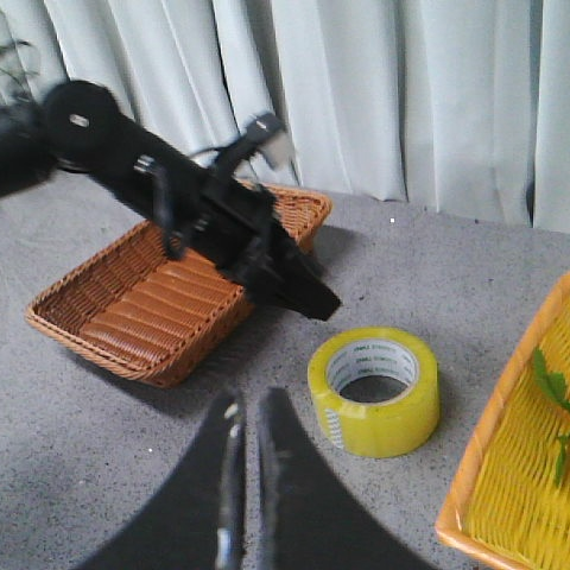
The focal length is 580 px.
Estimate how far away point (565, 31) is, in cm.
53.3
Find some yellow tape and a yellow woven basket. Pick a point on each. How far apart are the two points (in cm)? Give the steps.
Yellow tape: pixel (388, 428), depth: about 47.4 cm
Yellow woven basket: pixel (505, 513), depth: about 39.5 cm
Gap across the image: about 6.8 cm
Depth gap = 47.4 - 39.5 = 7.9 cm
Total distance = sqrt(gap across the image^2 + depth gap^2) = sqrt(6.8^2 + 7.9^2) = 10.4 cm
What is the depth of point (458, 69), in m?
0.610
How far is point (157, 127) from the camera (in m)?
1.050
